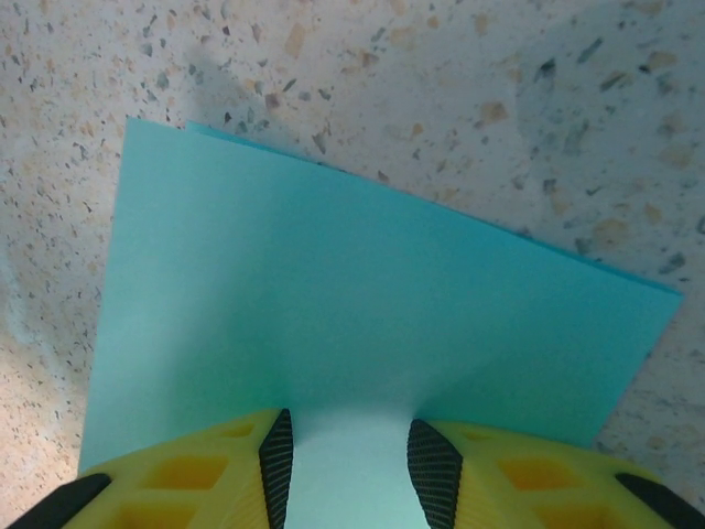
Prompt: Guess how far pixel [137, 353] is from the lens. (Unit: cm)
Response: The camera is 12.3 centimetres from pixel [137, 353].

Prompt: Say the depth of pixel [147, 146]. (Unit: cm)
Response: Estimated at 9.8 centimetres.

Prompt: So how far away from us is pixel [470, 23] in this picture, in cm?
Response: Looks like 6.2 centimetres.

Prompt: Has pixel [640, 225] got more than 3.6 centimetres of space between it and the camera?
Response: Yep.

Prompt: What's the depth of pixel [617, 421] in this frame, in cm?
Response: Approximately 7.1 centimetres.

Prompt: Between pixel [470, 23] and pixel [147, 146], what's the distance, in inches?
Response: I get 2.9 inches.

